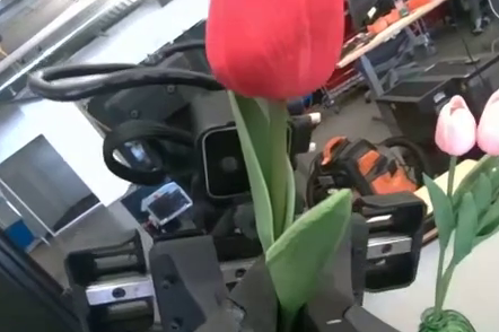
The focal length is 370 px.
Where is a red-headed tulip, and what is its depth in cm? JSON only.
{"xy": [274, 37], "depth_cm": 7.6}
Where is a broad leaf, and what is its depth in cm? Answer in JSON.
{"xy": [443, 212], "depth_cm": 33.1}
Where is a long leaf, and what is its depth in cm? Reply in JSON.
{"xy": [300, 253], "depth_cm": 8.0}
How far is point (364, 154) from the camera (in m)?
1.776
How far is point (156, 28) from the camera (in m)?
4.026
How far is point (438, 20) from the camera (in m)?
3.670
